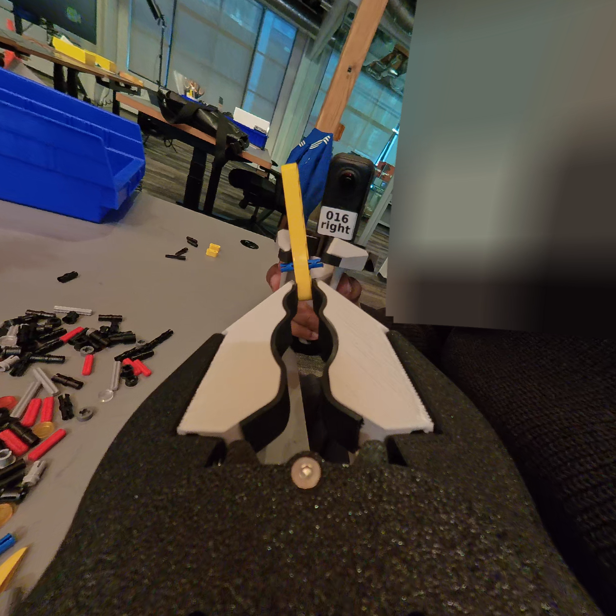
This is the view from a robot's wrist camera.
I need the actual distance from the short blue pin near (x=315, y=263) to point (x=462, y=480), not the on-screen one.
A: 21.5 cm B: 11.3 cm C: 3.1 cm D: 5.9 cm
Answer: B: 11.3 cm
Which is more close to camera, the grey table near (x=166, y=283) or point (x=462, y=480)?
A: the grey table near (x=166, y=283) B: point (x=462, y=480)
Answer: B: point (x=462, y=480)
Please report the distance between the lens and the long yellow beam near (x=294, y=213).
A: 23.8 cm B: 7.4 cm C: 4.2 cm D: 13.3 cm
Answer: D: 13.3 cm
